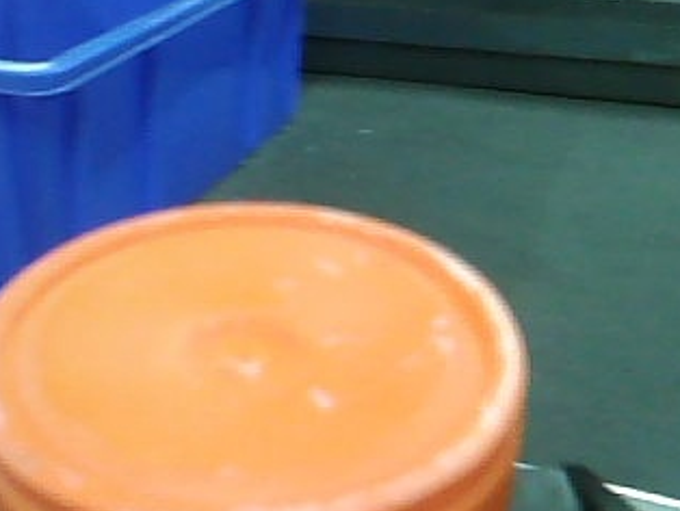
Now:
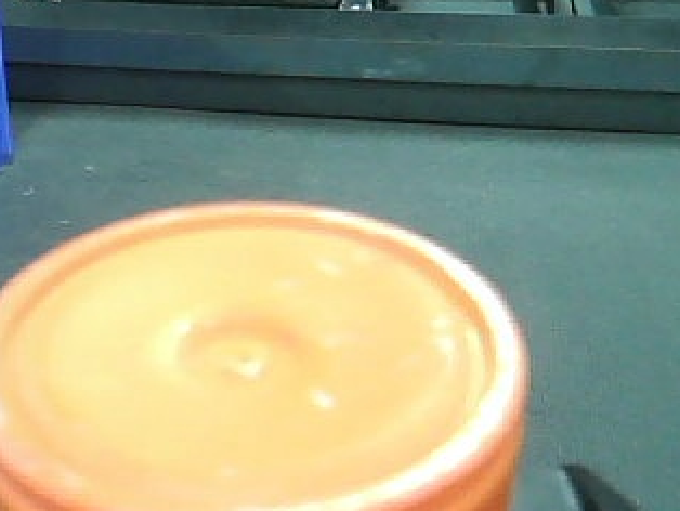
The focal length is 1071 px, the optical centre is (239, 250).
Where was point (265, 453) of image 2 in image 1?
moved
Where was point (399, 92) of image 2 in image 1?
[668, 77]
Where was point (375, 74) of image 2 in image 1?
[644, 59]
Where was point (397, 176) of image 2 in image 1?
[667, 156]
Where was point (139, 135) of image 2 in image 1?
[407, 106]
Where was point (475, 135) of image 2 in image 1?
out of view
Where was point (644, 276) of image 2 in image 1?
out of view
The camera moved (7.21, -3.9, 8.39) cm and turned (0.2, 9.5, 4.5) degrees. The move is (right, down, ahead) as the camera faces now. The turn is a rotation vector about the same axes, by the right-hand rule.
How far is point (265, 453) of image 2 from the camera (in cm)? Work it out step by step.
Match in image 1: it moved, so can't triangulate
Estimated depth: about 8.1 cm
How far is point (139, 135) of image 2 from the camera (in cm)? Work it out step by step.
Match in image 1: (407, 106)
Lens distortion: small
Without the rotation = (407, 106) rotated by (-0.2, -9.5, -4.5) degrees = (217, 106)
Parallax in x = 217 - 139 = 78 px
Pixels from centre = 217 - 239 = -22 px
Depth = (focal length * move right - pixels from centre * move ahead) / parallax = (1071 * 7.21 - (-22) * 8.39) / 78 = (7721.91 - (-184.58)) / 78 = 7906.49 / 78 = 101.4 cm
